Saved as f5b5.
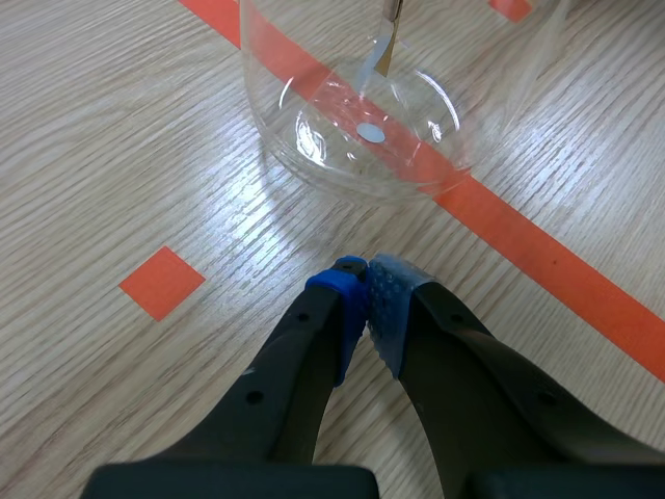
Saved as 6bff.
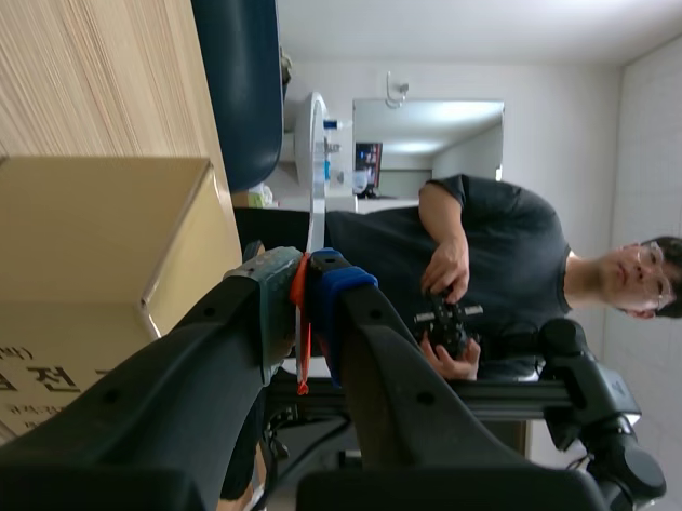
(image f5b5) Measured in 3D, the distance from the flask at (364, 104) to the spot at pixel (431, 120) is 2.9 centimetres.
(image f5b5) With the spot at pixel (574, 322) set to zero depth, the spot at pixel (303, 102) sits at 3.1 centimetres.
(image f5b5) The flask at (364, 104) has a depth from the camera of 17.1 centimetres.
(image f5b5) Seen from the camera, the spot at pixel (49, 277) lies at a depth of 13.3 centimetres.
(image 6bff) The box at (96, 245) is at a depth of 16.4 centimetres.
